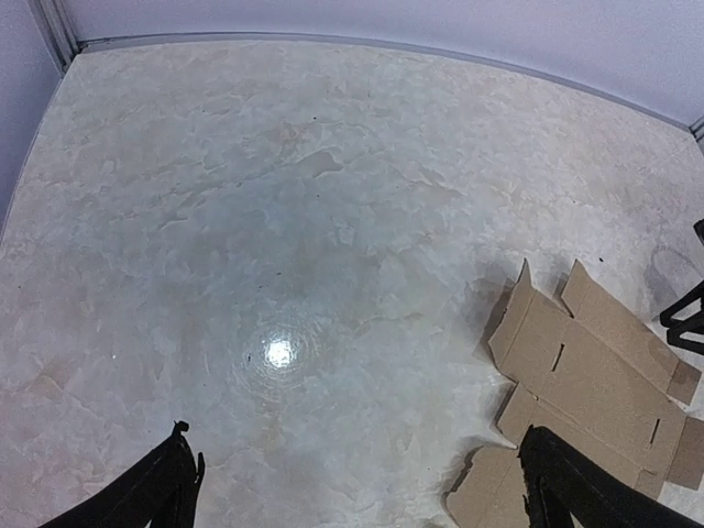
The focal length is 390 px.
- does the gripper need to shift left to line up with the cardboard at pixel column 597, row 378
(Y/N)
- N
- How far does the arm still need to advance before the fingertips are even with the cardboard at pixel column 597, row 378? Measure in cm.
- approx. 18.3 cm
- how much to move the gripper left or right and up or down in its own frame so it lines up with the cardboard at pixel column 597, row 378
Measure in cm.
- right by 25.0 cm, down by 16.3 cm
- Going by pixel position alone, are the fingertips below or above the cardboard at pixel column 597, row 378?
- below
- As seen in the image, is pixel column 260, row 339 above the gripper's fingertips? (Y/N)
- Y
